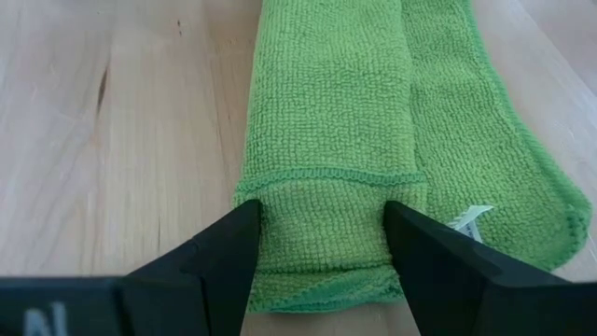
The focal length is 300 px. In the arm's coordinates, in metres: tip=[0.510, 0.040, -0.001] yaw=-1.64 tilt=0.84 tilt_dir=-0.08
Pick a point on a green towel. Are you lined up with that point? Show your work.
Green towel: pixel (326, 140)
Spot straight below the gripper: (327, 219)
Gap right in the image ~ 0.001 m
Gap up in the image ~ 0.030 m
Image right, in the arm's axes = (cos(yaw), sin(yaw)) = (cos(-1.64), sin(-1.64)) = (-0.069, -0.998)
Image up, in the arm's axes = (-sin(yaw), cos(yaw)) = (0.998, -0.069)
Move = gap right * image right + gap up * image up = 0.001 * (-0.069, -0.998) + 0.030 * (0.998, -0.069) = (0.030, -0.003) m
Goal = tip + move = (0.510, 0.040) + (0.030, -0.003) = (0.540, 0.037) m
Length of the move = sqrt(0.030**2 + (-0.003)**2) = 0.030 m
Lined up (within 0.02 m)? 0.030 >= 0.02, so no
